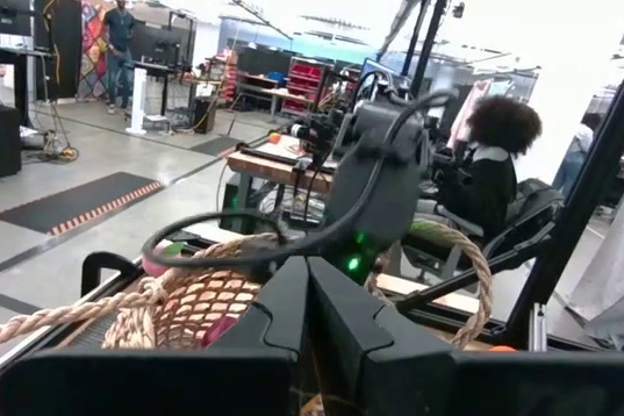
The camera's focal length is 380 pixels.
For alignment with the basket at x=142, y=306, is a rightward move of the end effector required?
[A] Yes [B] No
B
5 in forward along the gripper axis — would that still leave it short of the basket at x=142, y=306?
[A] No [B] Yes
B
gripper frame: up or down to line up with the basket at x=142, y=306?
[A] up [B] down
B
